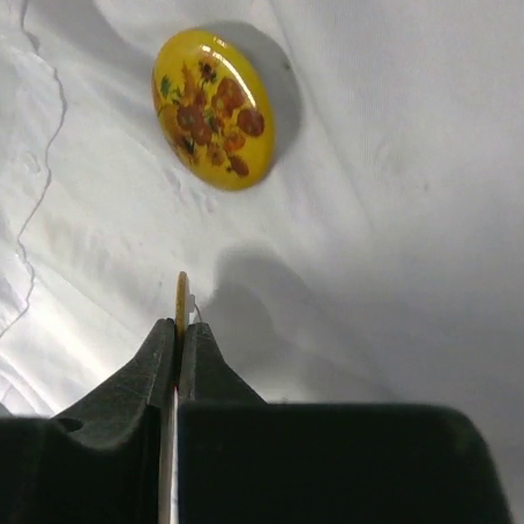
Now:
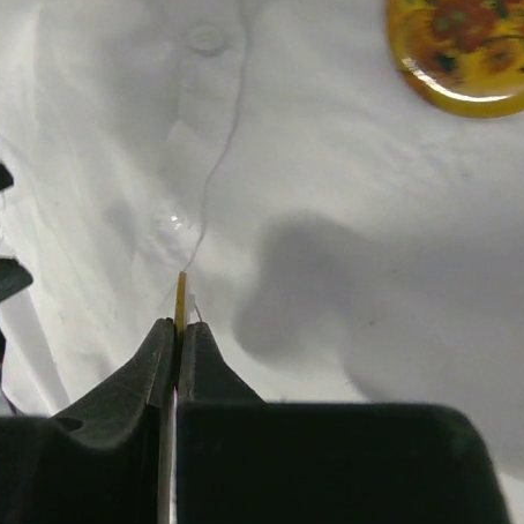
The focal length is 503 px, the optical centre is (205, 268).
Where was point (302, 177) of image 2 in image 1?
[113, 174]
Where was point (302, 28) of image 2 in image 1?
[106, 66]
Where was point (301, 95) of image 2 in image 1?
[109, 115]
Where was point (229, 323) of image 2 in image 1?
[72, 258]
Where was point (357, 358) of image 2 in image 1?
[152, 306]
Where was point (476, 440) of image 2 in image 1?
on the gripper
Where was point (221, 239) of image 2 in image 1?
[62, 195]
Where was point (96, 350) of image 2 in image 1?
out of view
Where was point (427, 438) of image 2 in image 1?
on the gripper
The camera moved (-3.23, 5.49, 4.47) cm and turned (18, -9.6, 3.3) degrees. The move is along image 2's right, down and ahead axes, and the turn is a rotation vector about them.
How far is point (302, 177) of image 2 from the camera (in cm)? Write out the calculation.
In image 1: (113, 174)
Lens distortion: small
Without the rotation = (113, 174) rotated by (-18, 9.6, -3.3) degrees = (199, 337)
Parallax in y = 337 − 177 = 160 px
Pixels from centre = 337 − 268 = 69 px
Depth = (focal length × move down − pixels from centre × move ahead) / parallax = (503 × 5.49 − 69 × 4.47) / 160 = (2761.47 − 308.43) / 160 = 2453.04 / 160 = 15.3 cm
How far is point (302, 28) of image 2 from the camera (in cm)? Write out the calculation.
In image 1: (106, 66)
Lens distortion: small
Without the rotation = (106, 66) rotated by (-18, 9.6, -3.3) degrees = (190, 239)
Parallax in y = 239 − 28 = 211 px
Pixels from centre = 239 − 268 = -29 px
Depth = (focal length × move down − pixels from centre × move ahead) / parallax = (503 × 5.49 − (-29) × 4.47) / 211 = (2761.47 − (-129.63)) / 211 = 2891.1 / 211 = 13.7 cm
